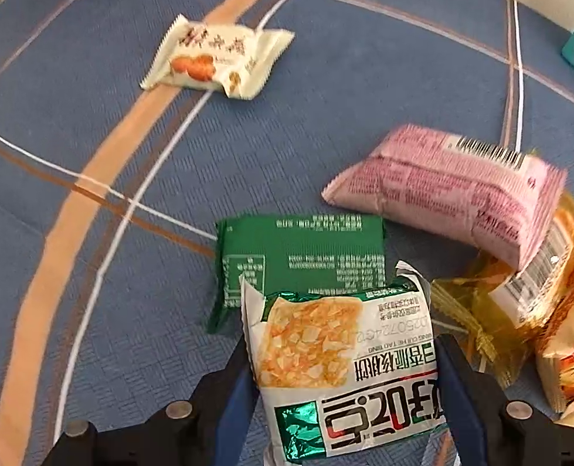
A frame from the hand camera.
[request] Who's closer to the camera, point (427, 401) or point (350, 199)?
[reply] Point (427, 401).
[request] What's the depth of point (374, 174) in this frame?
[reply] 16.4 cm.
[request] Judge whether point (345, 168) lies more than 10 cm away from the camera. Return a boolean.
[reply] True
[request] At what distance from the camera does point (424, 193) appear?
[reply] 14.7 cm.
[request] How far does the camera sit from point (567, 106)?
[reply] 22.1 cm.
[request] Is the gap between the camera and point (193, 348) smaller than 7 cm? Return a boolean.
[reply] False
